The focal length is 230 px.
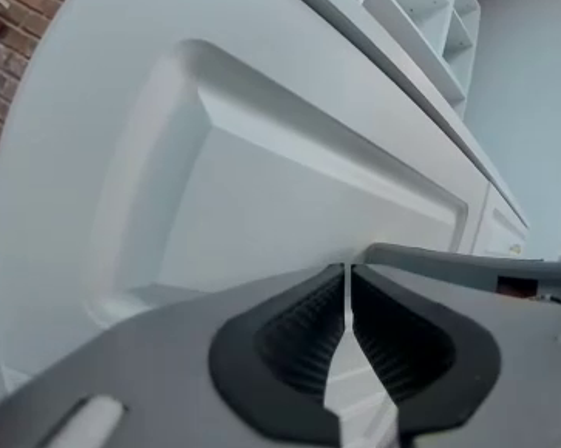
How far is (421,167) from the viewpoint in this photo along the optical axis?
0.14m

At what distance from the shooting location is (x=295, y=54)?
87mm

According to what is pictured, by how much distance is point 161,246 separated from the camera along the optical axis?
0.10 metres

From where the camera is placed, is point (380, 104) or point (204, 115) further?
point (380, 104)

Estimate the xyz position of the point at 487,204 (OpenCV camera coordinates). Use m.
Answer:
(0.259, -0.008, 0.226)

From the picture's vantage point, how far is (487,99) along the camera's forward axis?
2.743ft

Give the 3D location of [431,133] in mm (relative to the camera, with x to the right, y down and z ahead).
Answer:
(113, -65, 142)

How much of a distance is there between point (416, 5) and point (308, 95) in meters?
1.14

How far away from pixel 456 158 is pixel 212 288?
0.701 ft

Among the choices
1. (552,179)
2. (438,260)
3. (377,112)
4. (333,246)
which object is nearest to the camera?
(438,260)

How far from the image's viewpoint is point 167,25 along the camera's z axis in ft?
0.22

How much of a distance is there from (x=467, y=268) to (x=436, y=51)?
936 mm

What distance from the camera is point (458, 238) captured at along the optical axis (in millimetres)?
205

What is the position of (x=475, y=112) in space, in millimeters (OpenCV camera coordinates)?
(1087, -587, 907)

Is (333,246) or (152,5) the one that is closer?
(152,5)

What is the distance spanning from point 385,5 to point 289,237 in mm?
791

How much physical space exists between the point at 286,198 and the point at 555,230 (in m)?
1.23

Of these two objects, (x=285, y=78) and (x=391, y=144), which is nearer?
(x=285, y=78)

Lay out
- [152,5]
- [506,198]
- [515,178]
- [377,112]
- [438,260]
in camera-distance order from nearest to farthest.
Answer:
[152,5], [438,260], [377,112], [506,198], [515,178]

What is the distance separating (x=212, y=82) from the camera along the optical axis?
0.08 metres

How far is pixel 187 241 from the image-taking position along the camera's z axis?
0.10 meters

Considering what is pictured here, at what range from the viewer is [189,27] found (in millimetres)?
69

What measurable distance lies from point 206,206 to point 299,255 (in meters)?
0.05
